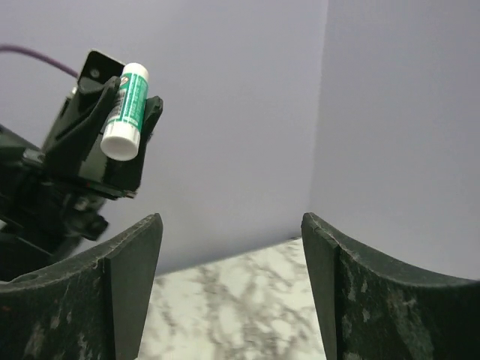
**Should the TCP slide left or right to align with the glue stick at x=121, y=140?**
Left

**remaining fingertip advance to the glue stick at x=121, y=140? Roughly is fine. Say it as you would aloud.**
Four centimetres

